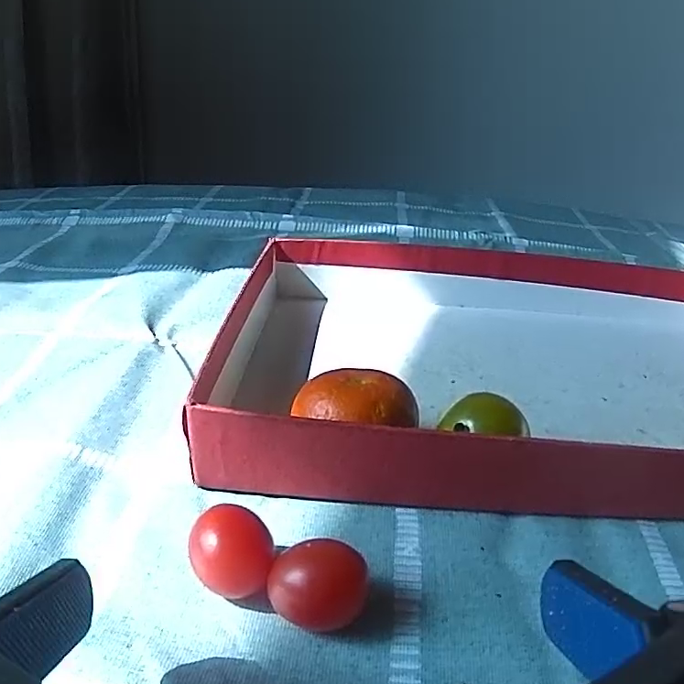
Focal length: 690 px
Input: To correct an aim that landed on the green tomato at pixel 481,411 when the dark red tomato at pixel 318,580 was the target, which way in the image should it move, right or left?
Output: left
Input: Once the picture is rotated 180 degrees, which would have the smaller top-origin y pixel value, the green tomato at pixel 481,411 or the dark red tomato at pixel 318,580?
Output: the dark red tomato
